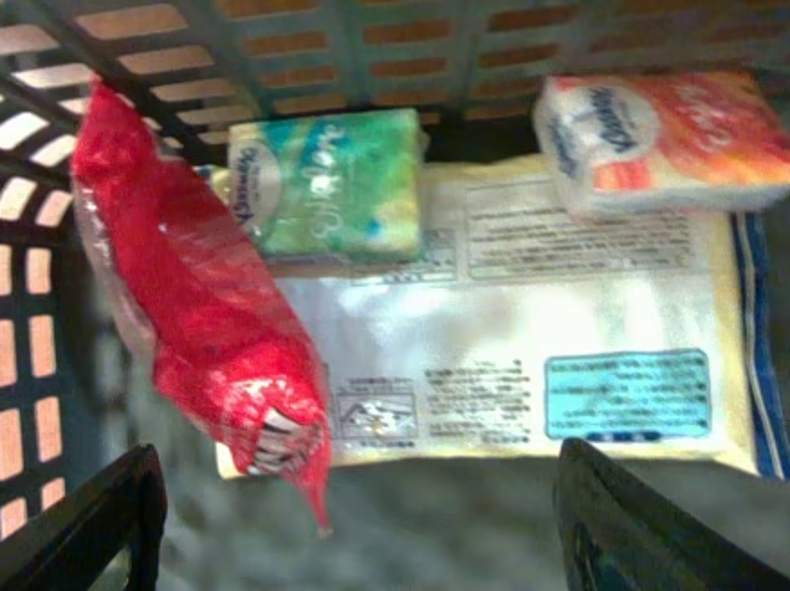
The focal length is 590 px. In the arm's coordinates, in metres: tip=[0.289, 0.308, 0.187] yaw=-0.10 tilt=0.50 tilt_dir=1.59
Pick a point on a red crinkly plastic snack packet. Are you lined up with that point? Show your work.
Red crinkly plastic snack packet: pixel (204, 314)
Spot straight below the gripper: (384, 369)
Offset right in the picture ≈ -0.051 m
Offset up in the picture ≈ 0.023 m
Picture right, in the arm's axes = (cos(yaw), sin(yaw)) = (cos(-0.10), sin(-0.10)) = (0.995, -0.100)
Picture up, in the arm's axes = (-sin(yaw), cos(yaw)) = (0.100, 0.995)
Move = offset right × picture right + offset up × picture up = -0.051 × (0.995, -0.100) + 0.023 × (0.100, 0.995) = (-0.048, 0.028) m
New position = tip + move = (0.289, 0.308) + (-0.048, 0.028) = (0.241, 0.336) m
Distance to move = √((-0.048)² + 0.028²) = 0.056 m
Lined up (within 0.02 m)? 0.056 ≥ 0.02, so no
